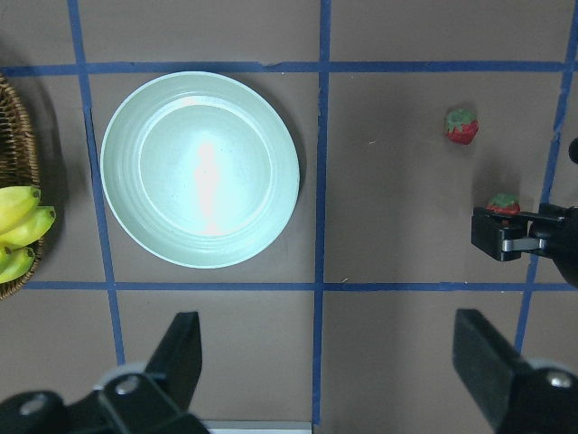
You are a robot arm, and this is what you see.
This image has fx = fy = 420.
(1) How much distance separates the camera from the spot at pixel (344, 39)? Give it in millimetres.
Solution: About 402 millimetres.
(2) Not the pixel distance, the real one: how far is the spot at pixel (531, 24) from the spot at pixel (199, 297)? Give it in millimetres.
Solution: About 443 millimetres.
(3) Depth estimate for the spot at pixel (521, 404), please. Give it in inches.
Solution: About 3.5 inches.
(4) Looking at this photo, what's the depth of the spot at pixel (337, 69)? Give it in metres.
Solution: About 0.411 metres.
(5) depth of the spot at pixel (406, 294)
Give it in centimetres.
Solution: About 48.7 centimetres.
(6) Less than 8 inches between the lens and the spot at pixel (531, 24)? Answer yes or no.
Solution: No.
